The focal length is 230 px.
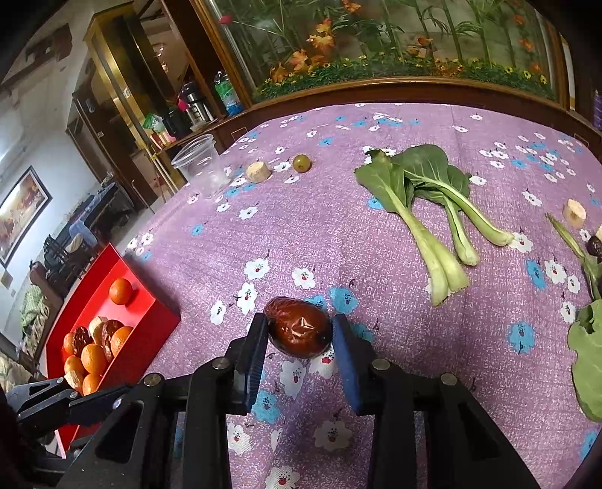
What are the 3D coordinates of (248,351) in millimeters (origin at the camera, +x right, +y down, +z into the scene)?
(-20, 37, 86)

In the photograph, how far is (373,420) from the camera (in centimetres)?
9.3

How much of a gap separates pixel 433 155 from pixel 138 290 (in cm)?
35.8

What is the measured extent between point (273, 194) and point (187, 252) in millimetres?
123

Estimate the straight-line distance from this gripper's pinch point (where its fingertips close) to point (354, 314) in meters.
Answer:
0.035

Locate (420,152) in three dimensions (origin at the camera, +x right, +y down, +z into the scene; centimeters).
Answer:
(12.5, -10.9, 19.3)

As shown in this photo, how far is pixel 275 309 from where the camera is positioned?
0.400 ft

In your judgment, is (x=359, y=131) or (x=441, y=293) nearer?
(x=441, y=293)

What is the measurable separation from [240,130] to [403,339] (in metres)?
1.467

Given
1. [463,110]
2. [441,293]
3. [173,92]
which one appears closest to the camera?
[441,293]

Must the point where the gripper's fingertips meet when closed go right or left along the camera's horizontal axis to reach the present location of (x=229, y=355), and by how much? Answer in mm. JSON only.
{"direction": "left", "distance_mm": 28}

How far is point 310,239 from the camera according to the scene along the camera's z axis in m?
0.194

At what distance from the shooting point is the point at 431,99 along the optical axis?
0.714 meters

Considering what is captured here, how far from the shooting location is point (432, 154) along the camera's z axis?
18.1 cm

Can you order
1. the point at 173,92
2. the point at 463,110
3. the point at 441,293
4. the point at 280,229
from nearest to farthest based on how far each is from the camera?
the point at 441,293 → the point at 280,229 → the point at 463,110 → the point at 173,92

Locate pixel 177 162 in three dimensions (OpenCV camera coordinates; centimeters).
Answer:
(-17.8, -14.4, 28.8)

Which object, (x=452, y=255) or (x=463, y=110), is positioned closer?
(x=452, y=255)

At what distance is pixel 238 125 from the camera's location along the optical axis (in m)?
1.216

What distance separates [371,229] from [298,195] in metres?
0.103

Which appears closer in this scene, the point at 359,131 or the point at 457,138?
the point at 457,138

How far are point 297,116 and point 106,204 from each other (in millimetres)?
3570

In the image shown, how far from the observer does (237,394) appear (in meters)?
0.066

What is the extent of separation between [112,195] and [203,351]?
151.79 inches

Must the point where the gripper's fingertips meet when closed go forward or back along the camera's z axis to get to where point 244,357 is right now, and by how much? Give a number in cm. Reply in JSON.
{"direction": "back", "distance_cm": 4.7}

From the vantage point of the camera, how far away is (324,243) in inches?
7.29

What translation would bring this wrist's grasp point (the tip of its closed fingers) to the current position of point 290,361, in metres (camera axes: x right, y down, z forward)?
(-0.005, 0.026, 0.003)

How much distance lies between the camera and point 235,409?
0.064 m
